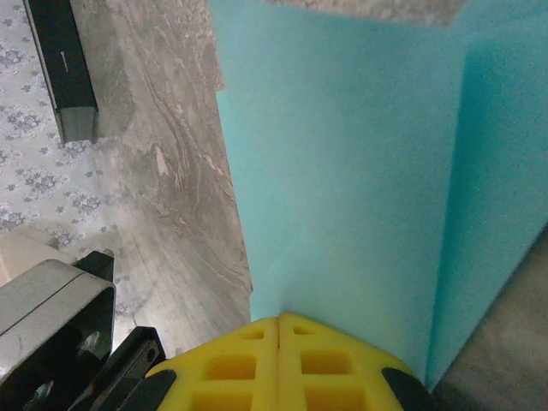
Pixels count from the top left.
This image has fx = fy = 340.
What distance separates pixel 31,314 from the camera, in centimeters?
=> I'd estimate 8.6 cm.
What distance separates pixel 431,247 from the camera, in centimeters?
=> I'd estimate 5.3 cm.
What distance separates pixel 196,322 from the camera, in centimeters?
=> I'd estimate 21.3 cm.
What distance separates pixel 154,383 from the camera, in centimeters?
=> I'd estimate 6.0 cm.
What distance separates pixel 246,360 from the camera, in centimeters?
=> I'd estimate 7.1 cm.
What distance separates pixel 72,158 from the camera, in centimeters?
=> I'd estimate 64.8 cm.
